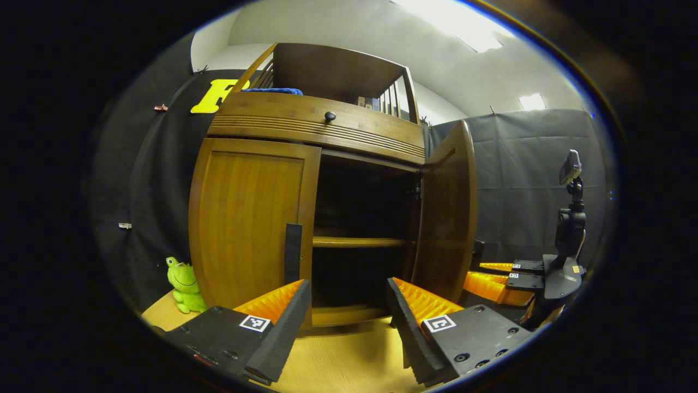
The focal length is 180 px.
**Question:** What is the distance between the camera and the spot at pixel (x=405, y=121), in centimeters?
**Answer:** 43.8 centimeters.

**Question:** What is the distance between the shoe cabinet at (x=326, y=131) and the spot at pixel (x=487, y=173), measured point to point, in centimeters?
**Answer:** 109.1 centimeters.

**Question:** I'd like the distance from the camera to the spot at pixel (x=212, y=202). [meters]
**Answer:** 0.282 meters.

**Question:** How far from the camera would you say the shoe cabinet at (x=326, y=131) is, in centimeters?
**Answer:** 36.6 centimeters.

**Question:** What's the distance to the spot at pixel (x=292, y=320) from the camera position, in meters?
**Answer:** 0.083 meters.

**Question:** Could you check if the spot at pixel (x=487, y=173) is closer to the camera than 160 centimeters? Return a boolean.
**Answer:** True

